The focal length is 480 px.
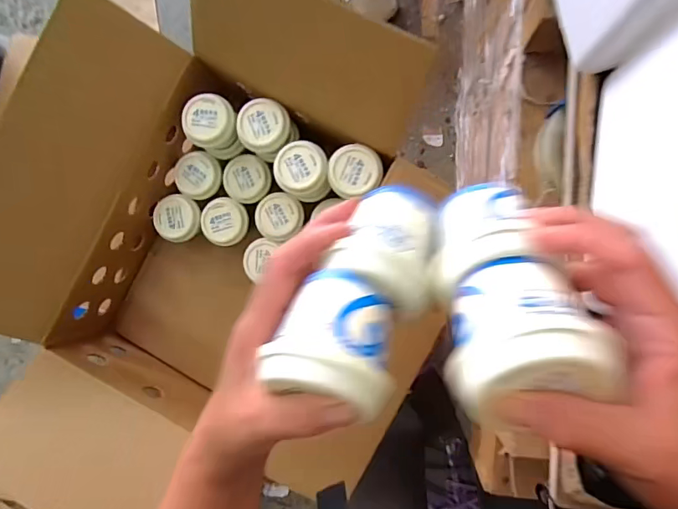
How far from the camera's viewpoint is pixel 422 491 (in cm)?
86.4

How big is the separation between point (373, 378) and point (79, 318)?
59.9 cm

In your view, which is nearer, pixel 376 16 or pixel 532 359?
pixel 532 359

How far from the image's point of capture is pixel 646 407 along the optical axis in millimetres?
204

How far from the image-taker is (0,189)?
0.602 metres

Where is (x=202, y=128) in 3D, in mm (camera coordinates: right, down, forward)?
(-183, -169, 638)

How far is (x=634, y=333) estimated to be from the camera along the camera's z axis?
0.696 feet

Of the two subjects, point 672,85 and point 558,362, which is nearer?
point 558,362

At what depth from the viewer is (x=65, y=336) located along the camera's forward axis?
2.207ft

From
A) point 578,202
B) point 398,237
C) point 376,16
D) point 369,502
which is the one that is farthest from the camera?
point 376,16

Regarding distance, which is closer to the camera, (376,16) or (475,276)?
(475,276)

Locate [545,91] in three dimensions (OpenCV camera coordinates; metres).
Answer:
(0.248, -0.195, 0.571)

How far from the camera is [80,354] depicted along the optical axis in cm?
68.2

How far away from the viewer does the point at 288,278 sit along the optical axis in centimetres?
27.8

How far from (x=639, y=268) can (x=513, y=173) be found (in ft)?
1.246

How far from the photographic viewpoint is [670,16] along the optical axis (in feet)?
1.077

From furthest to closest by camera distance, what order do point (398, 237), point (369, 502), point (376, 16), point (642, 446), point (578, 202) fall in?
point (376, 16), point (369, 502), point (578, 202), point (398, 237), point (642, 446)

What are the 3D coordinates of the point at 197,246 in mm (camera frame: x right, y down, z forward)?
(-231, -13, 778)

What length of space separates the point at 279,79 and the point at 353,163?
14.2 centimetres

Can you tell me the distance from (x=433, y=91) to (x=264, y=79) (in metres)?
0.727

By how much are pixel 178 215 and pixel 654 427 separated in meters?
0.644

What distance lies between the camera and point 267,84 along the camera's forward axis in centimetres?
61.9

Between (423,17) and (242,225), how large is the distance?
88.1cm
